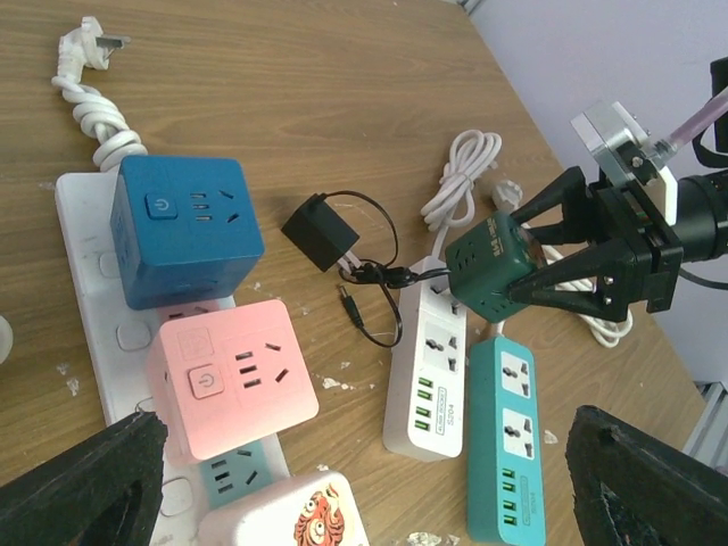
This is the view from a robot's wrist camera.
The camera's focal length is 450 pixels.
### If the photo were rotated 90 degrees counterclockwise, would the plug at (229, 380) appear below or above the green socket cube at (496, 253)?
Below

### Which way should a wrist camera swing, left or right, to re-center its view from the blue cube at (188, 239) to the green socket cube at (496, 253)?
Right

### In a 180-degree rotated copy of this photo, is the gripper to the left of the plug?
Yes

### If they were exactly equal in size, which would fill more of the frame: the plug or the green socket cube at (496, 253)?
The plug

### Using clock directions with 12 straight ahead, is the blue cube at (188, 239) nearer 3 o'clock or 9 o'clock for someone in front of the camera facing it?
3 o'clock

